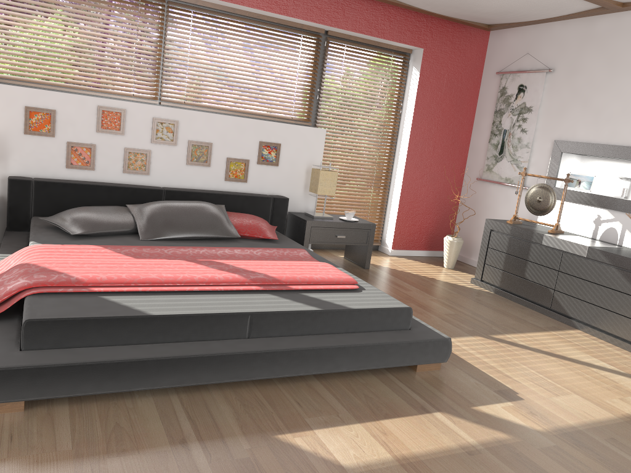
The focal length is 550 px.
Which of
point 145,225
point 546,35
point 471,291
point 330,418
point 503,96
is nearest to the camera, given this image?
point 330,418

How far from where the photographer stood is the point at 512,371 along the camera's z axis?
3046 mm

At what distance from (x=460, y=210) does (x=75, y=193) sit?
12.8ft

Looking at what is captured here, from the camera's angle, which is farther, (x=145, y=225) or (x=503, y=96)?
(x=503, y=96)

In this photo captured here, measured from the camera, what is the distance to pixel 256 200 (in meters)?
4.65

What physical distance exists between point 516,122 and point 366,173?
1528 mm

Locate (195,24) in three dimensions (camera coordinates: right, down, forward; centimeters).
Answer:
(-101, -179, 462)

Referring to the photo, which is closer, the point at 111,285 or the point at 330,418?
the point at 330,418

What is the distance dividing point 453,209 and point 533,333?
2.43 metres

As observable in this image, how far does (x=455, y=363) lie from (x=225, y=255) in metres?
1.50

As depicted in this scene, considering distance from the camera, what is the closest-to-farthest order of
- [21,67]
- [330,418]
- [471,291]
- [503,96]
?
[330,418]
[21,67]
[471,291]
[503,96]

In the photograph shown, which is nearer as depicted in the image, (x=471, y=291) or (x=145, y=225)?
(x=145, y=225)

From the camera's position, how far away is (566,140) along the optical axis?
4.82 meters

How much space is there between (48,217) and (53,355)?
1.80 m

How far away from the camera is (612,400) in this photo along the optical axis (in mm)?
2829

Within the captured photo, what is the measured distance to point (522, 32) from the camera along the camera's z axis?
5301 millimetres

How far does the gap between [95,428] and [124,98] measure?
3.14 metres

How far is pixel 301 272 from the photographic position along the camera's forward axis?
3.13 m

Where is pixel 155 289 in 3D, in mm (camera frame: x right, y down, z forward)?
(-759, 250, 2593)

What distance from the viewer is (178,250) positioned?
3.32 m

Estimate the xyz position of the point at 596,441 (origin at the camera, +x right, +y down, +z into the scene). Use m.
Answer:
(1.23, 0.89, 2.38)

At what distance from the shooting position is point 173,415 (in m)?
2.14

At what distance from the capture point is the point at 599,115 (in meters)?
4.54
